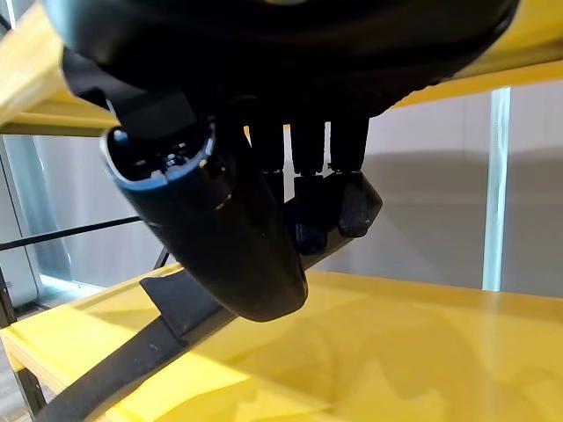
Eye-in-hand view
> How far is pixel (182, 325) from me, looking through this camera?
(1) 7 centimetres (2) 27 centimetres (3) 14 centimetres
(3) 14 centimetres
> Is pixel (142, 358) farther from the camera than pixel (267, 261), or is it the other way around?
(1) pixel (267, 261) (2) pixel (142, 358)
(2) pixel (142, 358)
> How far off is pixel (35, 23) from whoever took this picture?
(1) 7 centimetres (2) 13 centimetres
(2) 13 centimetres
